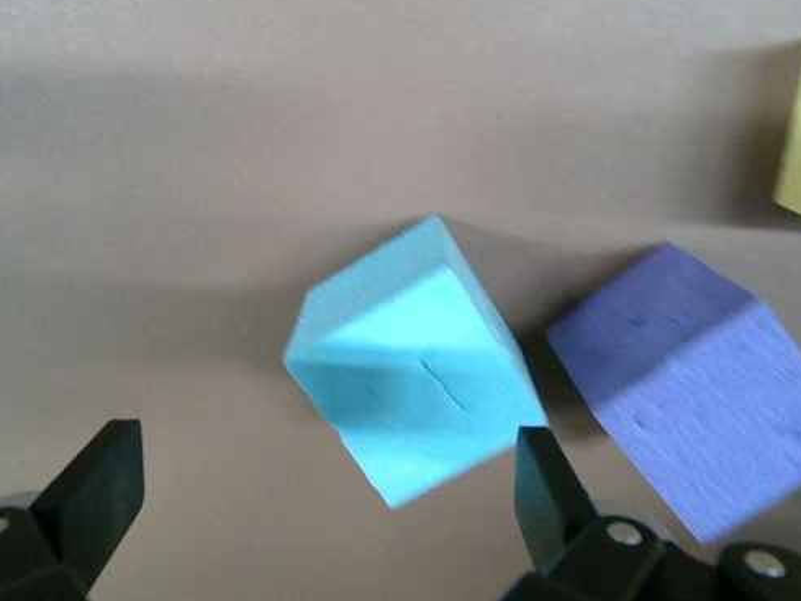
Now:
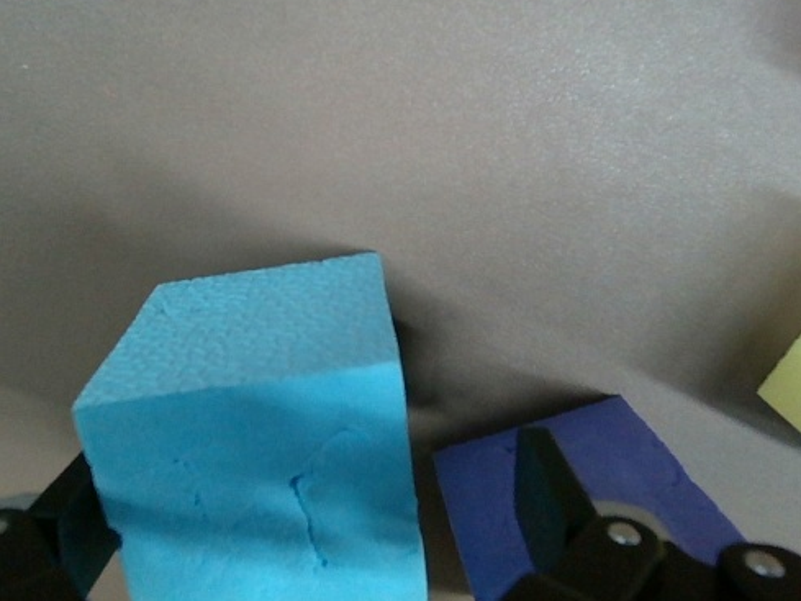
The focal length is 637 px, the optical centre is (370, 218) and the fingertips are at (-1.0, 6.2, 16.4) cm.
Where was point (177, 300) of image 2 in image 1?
[321, 293]
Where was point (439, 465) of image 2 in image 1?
[550, 337]
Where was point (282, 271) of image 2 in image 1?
[378, 250]
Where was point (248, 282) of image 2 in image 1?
[360, 265]
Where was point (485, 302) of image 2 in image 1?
[534, 217]
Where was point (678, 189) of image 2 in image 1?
[636, 84]
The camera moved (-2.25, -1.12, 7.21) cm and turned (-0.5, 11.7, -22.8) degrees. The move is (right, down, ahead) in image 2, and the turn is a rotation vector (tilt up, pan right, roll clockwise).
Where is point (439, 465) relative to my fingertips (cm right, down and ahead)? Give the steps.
Match in image 1: (550, 337)
Lens distortion: small
With the camera's turn undone = (550, 337) rotated by (0.5, -11.7, 22.8) degrees = (362, 362)
Shift in y = 362 - 465 = -103 px
Pixels from centre = 362 - 218 = 144 px
Depth = (focal length * move down - pixels from centre * move ahead) / shift = (637 * (-1.12) - 144 * 7.21) / (-103) = (-713.44 - 1038.24) / (-103) = -1751.68 / (-103) = 17.0 cm
Right of the camera = (x - centre x) * depth / focal length = (439 - 370) * 17.0 / 637 = 1.8 cm
Down from the camera = (y - centre y) * depth / focal length = (465 - 218) * 17.0 / 637 = 6.6 cm
Offset = (right, down, depth) - fingertips = (1.8, 6.6, 17.0) - (-1.0, 6.2, 16.4) = (2.8, 0.4, 0.6) cm
Between the fingers? maybe
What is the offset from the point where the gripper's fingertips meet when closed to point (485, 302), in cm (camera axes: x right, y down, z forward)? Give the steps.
Match in image 1: (534, 217)
Lens distortion: small
With the camera's turn undone = (534, 217) rotated by (0.5, -11.7, 22.8) degrees = (393, 248)
Shift in x = 393 - 485 = -92 px
Pixels from centre = 393 - 370 = 23 px
Depth = (focal length * move right - pixels from centre * move ahead) / shift = (637 * (-2.25) - 23 * 7.21) / (-92) = (-1433.25 - 165.83) / (-92) = -1599.08 / (-92) = 17.4 cm
Right of the camera = (x - centre x) * depth / focal length = (485 - 370) * 17.4 / 637 = 3.1 cm
Down from the camera = (y - centre y) * depth / focal length = (302 - 218) * 17.4 / 637 = 2.3 cm
Offset = (right, down, depth) - fingertips = (3.1, 2.3, 17.4) - (-1.0, 6.2, 16.4) = (4.1, -3.9, 1.0) cm
Between the fingers? no
